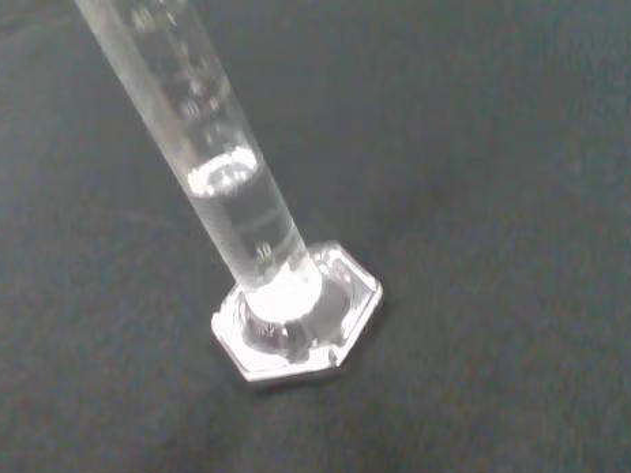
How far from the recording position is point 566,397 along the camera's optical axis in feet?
0.789

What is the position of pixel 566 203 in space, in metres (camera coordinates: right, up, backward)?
(0.086, 0.011, -0.294)

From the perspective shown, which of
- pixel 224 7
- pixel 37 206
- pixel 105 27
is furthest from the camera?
pixel 224 7

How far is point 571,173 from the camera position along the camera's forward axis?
303 mm

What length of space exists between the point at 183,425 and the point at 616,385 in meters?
0.136

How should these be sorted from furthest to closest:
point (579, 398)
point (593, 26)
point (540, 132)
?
point (593, 26) > point (540, 132) > point (579, 398)

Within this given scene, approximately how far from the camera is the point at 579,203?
292 mm

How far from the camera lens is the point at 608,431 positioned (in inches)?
9.04

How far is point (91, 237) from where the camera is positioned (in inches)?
14.49

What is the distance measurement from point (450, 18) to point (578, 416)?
0.734ft

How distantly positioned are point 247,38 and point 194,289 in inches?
6.97

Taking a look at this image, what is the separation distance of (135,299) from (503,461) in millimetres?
162

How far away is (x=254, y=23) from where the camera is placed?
454mm

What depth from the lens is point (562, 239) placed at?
0.283 metres

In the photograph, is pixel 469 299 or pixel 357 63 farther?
pixel 357 63

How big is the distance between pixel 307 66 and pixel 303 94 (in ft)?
0.075

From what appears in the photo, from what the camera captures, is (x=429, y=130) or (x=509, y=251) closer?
(x=509, y=251)

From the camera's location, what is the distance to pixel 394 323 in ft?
0.914

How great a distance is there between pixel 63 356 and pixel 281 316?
0.098 metres

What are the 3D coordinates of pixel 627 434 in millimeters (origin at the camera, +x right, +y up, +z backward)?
(84, -53, -227)

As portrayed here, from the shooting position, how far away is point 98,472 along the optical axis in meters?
0.274

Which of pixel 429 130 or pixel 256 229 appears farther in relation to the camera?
pixel 429 130

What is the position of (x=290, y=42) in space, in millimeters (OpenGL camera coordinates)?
(-13, 98, -429)
